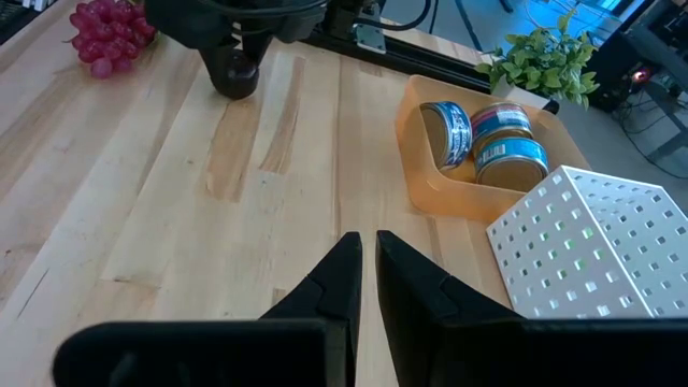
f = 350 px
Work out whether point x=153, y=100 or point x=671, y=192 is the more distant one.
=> point x=671, y=192
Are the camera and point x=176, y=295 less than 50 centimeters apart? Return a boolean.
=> True
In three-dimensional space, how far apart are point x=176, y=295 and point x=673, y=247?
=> It comes to 47.2 centimeters.
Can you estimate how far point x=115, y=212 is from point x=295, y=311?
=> roughly 29.9 centimeters
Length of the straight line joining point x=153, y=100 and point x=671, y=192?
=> Around 336.1 centimeters, point to point.
